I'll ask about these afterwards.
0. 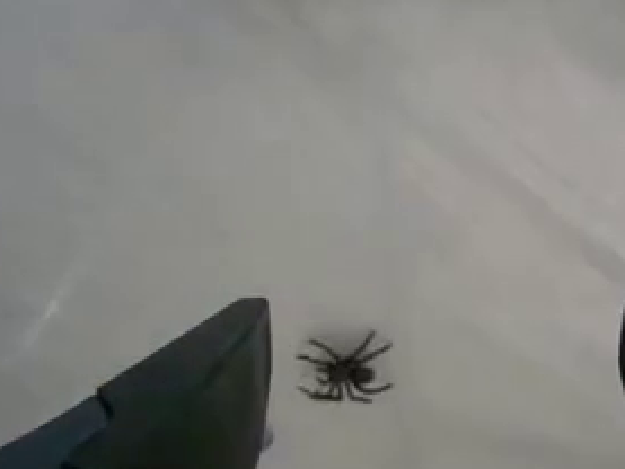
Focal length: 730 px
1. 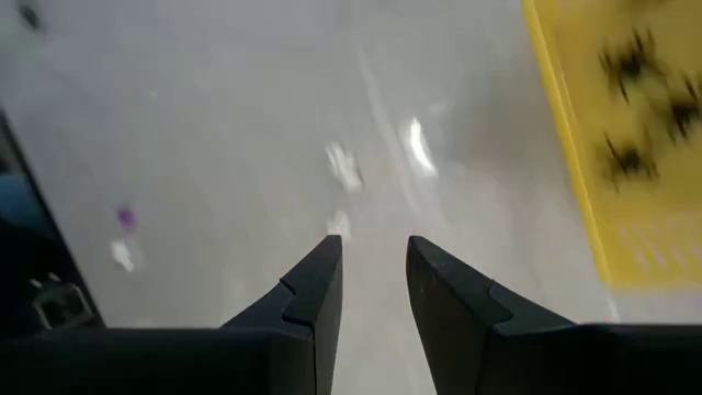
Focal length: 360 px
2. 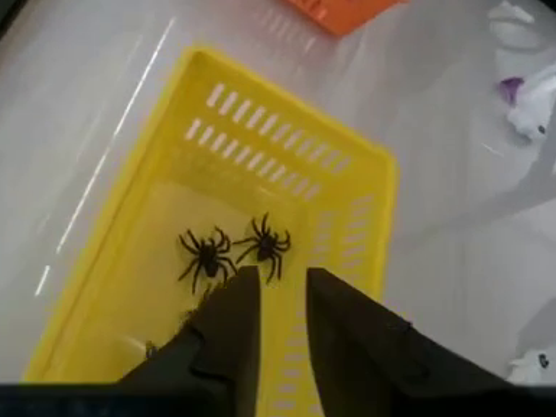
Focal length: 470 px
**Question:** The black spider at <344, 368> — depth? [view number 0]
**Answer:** 25.2cm.

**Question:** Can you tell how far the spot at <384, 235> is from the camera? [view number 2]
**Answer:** 20.7cm.

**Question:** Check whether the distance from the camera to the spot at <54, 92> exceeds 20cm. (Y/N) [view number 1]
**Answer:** Y.

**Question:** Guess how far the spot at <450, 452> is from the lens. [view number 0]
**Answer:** 26.9cm.

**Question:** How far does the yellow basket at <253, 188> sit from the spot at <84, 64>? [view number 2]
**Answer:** 10.6cm.

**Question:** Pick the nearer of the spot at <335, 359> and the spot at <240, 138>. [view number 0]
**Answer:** The spot at <240, 138>.

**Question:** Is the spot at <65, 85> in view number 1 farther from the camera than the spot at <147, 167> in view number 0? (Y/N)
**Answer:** Y.

